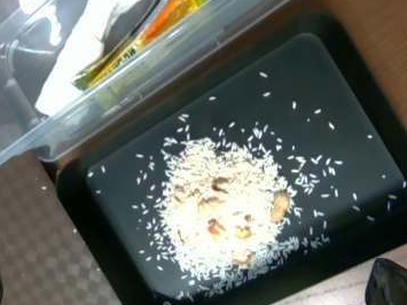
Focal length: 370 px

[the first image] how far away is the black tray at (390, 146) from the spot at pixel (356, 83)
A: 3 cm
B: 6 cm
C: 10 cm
B: 6 cm
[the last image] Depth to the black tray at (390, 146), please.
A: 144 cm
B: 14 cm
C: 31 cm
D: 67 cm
C: 31 cm
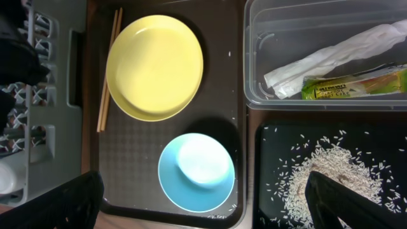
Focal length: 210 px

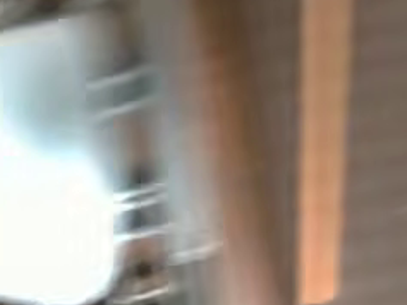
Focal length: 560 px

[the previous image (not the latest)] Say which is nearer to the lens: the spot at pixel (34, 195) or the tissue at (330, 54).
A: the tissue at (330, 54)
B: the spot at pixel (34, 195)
A: the tissue at (330, 54)
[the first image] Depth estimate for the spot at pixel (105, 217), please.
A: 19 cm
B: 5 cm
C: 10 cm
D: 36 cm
D: 36 cm
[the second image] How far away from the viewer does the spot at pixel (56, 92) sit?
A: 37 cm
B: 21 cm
A: 37 cm
